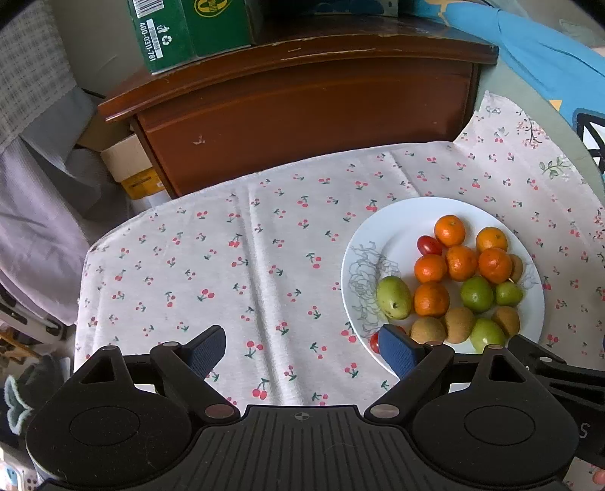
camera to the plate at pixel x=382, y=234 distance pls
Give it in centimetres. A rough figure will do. The distance between the lens and the plate at pixel x=382, y=234 is 26 cm.
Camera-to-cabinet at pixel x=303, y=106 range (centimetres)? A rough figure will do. Looking through the camera, the cabinet at pixel x=303, y=106 is about 29 cm away.
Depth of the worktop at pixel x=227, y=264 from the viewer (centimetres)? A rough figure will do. The range from the camera to the worktop at pixel x=227, y=264 is 28 cm.
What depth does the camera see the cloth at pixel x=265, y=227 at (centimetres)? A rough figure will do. The distance between the lens and the cloth at pixel x=265, y=227 is 30 cm.
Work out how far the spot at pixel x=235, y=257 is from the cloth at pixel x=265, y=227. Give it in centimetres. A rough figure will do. The distance separating the spot at pixel x=235, y=257 and the cloth at pixel x=265, y=227 is roughly 5 cm.
